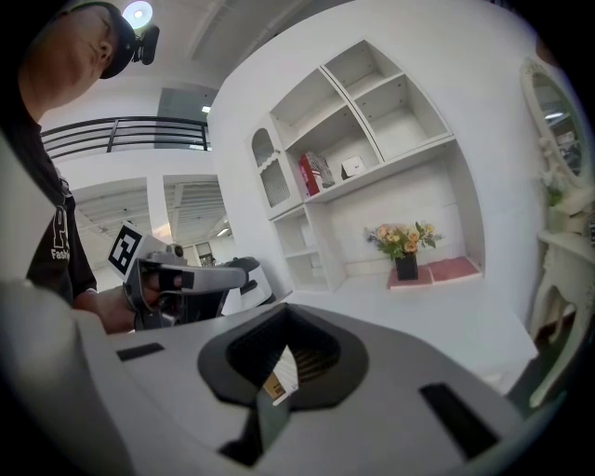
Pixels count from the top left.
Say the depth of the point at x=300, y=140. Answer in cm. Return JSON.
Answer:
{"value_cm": 65.6}
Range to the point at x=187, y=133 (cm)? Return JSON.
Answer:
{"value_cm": 178.5}
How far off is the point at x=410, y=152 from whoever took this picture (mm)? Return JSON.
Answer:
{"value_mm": 362}
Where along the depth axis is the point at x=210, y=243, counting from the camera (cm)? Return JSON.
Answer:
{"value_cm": 619.6}
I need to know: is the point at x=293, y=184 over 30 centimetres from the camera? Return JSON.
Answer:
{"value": true}
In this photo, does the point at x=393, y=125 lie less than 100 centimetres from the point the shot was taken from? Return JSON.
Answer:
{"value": true}
